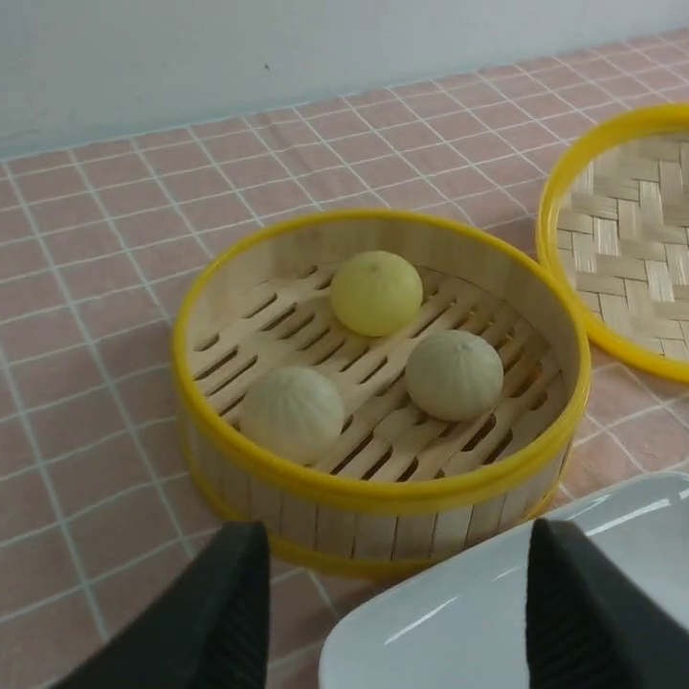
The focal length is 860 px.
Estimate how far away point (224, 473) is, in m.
0.402
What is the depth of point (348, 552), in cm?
40.0
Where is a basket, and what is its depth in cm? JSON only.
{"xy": [421, 484], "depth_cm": 38.0}
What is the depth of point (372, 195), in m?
0.673
